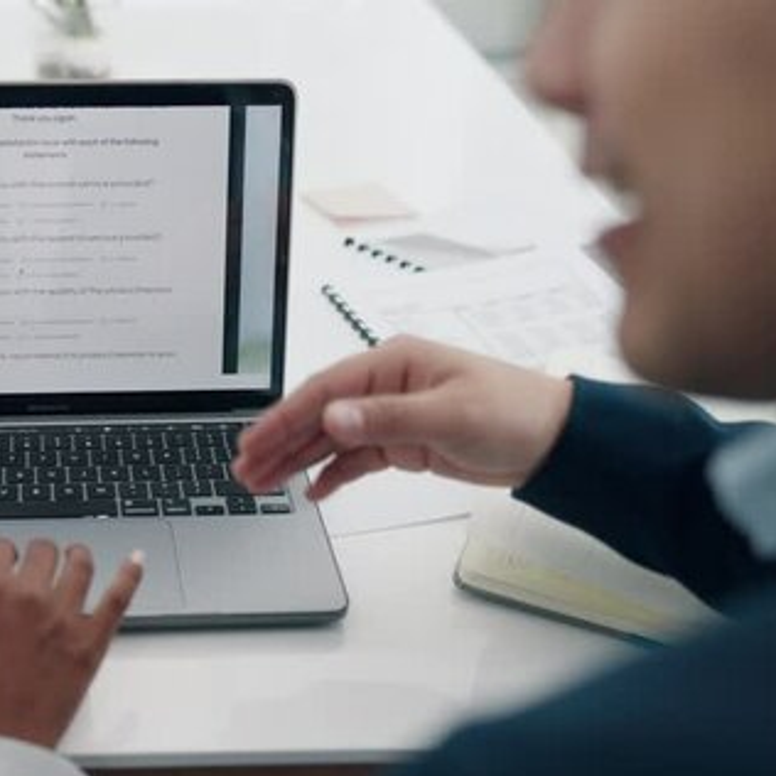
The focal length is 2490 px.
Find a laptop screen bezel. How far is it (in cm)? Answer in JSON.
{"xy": [38, 101], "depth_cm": 145.8}
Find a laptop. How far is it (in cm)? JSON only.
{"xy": [47, 345], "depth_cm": 149.6}
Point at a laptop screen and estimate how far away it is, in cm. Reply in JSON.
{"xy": [45, 239], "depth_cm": 147.5}
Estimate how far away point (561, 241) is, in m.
1.812
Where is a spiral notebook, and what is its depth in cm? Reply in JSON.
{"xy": [475, 298], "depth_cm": 170.7}
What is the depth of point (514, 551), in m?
1.408
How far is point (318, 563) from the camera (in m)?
1.390
